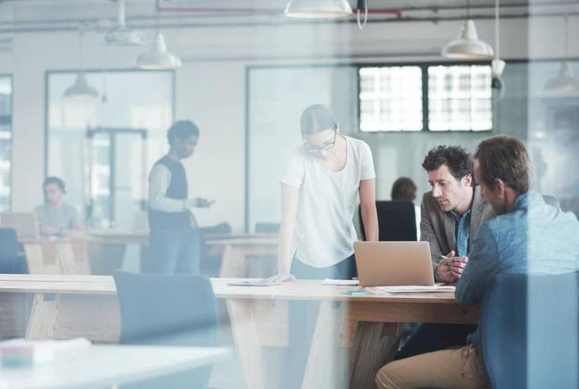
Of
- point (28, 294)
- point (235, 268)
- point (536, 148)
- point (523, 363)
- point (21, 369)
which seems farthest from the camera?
point (536, 148)

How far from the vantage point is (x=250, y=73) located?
40.1 feet

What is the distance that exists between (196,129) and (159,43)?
109 inches

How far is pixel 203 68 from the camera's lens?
12296mm

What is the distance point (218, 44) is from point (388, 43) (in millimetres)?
2114

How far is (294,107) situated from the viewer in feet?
39.9

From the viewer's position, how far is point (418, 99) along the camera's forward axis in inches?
463

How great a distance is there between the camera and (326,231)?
14.0ft

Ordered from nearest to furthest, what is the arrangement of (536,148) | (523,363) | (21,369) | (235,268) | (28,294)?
(21,369) → (523,363) → (28,294) → (235,268) → (536,148)

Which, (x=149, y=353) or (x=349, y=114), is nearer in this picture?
(x=149, y=353)

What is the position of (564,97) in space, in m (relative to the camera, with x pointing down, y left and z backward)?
(-1.09, -3.10, -11.16)

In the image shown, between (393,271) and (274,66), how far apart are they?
8.53m

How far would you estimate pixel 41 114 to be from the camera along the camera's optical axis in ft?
42.0

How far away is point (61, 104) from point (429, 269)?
9.76 metres

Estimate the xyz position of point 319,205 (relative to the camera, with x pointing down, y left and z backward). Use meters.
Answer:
(0.05, -0.13, -4.25)

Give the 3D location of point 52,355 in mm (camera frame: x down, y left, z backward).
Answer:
(358, 528, -2200)

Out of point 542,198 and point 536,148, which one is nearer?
point 542,198

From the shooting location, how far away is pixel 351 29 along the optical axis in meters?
12.2

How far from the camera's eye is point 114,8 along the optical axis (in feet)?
40.3

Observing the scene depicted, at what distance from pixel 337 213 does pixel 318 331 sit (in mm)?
787

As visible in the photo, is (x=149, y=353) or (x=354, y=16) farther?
(x=354, y=16)

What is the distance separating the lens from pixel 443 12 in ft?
37.0

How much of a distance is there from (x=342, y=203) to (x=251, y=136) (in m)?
8.05
